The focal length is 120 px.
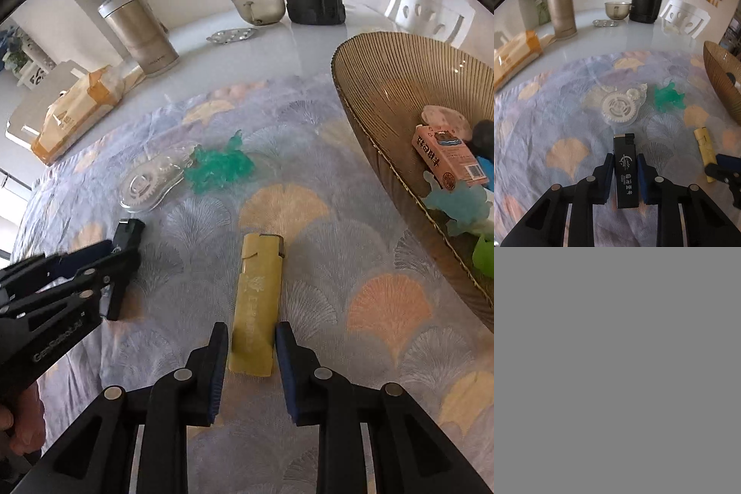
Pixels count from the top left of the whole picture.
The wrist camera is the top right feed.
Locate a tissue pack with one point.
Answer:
[510,61]

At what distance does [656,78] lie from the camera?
17.8 centimetres

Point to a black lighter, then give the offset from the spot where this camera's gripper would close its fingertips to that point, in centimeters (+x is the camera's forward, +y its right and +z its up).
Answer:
(624, 144), offset (-1.1, 0.0, 1.7)

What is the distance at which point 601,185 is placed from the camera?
0.072 metres

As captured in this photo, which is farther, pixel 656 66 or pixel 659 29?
pixel 659 29

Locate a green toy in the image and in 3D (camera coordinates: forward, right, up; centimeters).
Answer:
[668, 99], at (14.9, 7.0, 3.5)

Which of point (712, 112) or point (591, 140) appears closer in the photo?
point (591, 140)

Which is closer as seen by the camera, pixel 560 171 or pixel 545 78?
pixel 560 171

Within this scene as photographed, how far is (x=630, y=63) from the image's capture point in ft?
0.631

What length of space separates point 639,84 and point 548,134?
0.487 ft

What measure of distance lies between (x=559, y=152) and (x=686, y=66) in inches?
11.13

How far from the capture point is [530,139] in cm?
12.9

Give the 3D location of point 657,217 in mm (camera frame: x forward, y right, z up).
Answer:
(96, 44, -108)

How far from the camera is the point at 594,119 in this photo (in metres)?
0.145

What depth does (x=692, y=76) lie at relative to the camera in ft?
0.626

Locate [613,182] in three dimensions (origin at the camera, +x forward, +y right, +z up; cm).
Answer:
(11.5, -0.5, -6.3)

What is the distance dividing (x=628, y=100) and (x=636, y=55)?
4.98 inches

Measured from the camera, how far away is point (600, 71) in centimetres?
18.0

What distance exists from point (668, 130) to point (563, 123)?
0.137 m

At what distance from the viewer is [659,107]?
153mm
